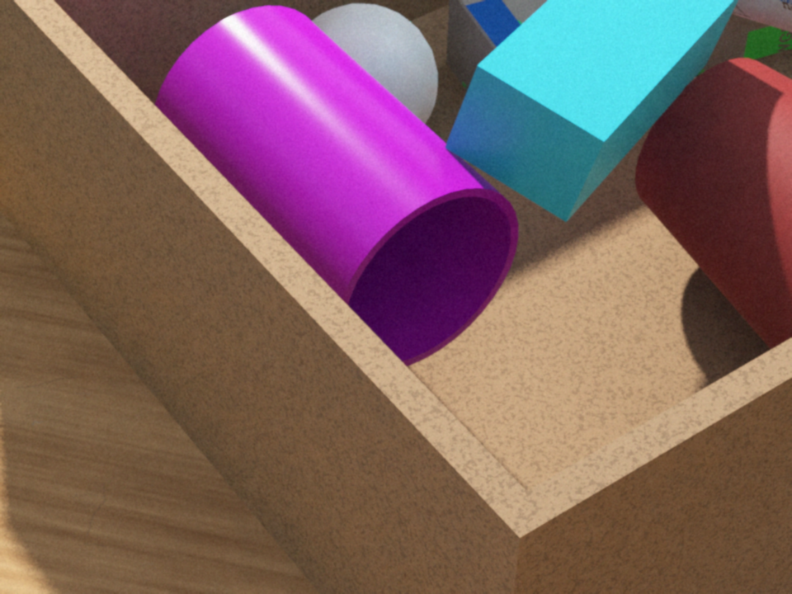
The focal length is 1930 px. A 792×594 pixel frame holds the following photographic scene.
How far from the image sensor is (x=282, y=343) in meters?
0.520

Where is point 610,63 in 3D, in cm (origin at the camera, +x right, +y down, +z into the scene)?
(6.4, -6.9, 57.5)

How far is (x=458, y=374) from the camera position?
0.639 m

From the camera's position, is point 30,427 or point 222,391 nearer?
point 222,391

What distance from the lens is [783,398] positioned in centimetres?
48.8

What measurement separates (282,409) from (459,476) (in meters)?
0.093

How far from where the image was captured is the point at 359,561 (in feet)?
1.774

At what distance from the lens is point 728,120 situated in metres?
0.618

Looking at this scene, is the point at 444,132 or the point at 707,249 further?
the point at 444,132

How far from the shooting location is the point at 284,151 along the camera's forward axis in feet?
1.883

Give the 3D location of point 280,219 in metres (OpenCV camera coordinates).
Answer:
(-0.034, -0.023, 0.571)

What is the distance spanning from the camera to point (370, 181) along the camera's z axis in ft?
1.831

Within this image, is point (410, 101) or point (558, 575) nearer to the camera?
point (558, 575)

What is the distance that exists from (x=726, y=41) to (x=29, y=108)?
0.276 meters

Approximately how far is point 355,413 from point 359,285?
124mm

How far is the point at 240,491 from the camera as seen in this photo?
602 mm

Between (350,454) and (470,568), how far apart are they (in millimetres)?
53

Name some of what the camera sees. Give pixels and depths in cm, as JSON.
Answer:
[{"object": "block", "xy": [581, 91], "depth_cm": 56.1}]
